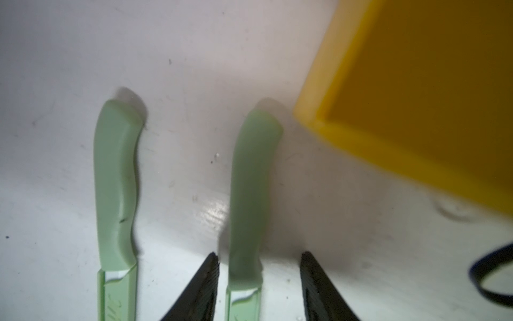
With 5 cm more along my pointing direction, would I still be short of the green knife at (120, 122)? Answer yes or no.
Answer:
no
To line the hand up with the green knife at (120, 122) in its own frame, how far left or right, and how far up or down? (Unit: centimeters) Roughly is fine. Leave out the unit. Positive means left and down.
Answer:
(+7, -6)
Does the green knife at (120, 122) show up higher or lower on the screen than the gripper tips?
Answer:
higher
